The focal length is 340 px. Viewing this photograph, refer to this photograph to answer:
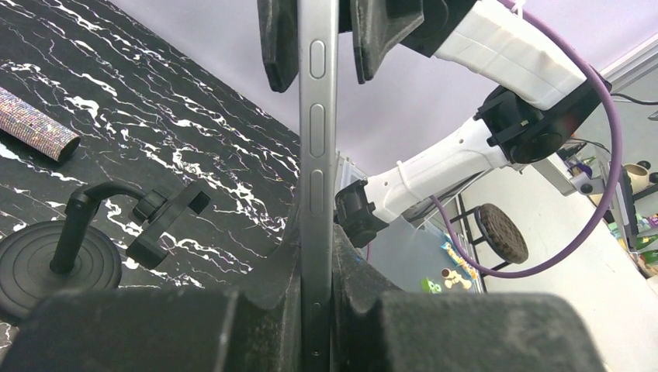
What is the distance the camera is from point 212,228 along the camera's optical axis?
0.492m

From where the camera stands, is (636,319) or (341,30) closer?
(341,30)

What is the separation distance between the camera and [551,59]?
0.325 metres

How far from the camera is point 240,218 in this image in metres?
0.534

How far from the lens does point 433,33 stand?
265mm

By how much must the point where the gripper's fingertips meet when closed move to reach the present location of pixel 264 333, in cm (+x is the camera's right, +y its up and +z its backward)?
(-0.5, -0.1, 10.6)

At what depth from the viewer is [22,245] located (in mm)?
327

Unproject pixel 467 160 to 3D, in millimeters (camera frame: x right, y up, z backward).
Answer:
(192, 39, -444)

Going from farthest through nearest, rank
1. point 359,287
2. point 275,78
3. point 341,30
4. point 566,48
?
point 566,48 → point 341,30 → point 275,78 → point 359,287

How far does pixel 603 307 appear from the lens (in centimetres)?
181.1

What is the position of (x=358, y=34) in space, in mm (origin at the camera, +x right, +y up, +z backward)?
(11, 50, -107)

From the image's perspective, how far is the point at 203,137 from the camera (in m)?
0.582

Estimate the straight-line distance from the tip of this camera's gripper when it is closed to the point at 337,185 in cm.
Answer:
61.0

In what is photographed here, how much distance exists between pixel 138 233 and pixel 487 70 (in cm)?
43.9

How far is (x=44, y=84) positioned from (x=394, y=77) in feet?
1.924

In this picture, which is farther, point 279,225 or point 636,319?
point 636,319

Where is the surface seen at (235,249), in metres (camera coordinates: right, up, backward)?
(-0.129, -0.088, -0.498)

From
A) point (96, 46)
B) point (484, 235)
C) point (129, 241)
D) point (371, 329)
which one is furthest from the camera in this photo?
point (484, 235)

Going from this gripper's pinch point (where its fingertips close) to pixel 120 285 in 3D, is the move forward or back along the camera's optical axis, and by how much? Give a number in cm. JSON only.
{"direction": "forward", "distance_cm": 22.5}

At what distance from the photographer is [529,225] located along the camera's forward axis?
2.254 metres

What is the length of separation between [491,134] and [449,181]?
0.083 meters

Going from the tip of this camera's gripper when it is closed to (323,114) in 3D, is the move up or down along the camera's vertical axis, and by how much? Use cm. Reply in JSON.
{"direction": "up", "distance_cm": 3.5}

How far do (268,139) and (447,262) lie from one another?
558mm

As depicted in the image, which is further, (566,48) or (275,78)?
(566,48)

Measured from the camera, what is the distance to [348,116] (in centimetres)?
76.7

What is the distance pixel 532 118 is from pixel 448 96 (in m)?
0.341

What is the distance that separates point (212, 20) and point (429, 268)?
2.358ft
